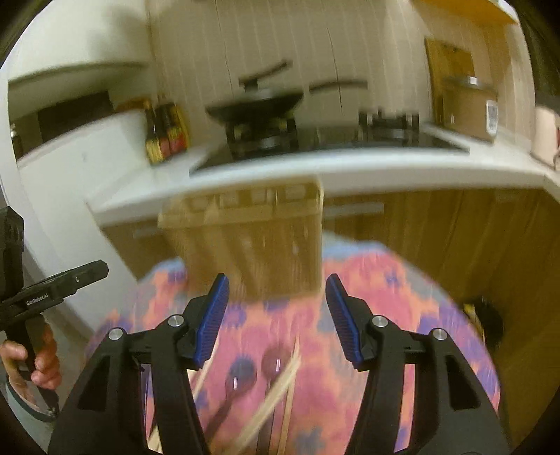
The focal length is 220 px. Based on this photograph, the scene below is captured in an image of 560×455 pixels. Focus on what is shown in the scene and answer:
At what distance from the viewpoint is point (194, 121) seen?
86.0 centimetres

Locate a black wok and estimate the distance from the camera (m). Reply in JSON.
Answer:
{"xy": [256, 105], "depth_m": 0.483}

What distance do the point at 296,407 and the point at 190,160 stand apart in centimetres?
70.3

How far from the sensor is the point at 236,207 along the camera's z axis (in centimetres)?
27.4

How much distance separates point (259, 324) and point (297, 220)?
0.150 meters

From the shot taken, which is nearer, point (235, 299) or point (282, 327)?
point (282, 327)

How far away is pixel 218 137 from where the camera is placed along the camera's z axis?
90.4 centimetres

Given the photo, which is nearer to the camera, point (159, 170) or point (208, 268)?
point (208, 268)

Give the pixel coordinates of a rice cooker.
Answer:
(469, 105)

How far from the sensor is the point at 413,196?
382 mm

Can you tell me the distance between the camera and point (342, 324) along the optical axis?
0.084 metres

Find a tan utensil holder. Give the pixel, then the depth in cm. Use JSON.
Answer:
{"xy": [252, 242], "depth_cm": 22.1}

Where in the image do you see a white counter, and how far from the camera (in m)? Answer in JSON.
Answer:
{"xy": [315, 168], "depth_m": 0.366}

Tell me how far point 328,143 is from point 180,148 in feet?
2.092

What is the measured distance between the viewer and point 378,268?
0.972 ft

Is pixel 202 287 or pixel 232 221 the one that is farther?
pixel 202 287

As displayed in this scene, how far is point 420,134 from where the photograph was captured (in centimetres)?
51.8

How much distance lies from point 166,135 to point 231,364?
828mm

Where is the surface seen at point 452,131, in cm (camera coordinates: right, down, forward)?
(67.9, -37.8, 57.5)

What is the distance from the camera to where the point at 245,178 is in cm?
38.3

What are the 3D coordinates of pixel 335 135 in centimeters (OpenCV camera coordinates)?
(16.0, -26.3, 56.0)
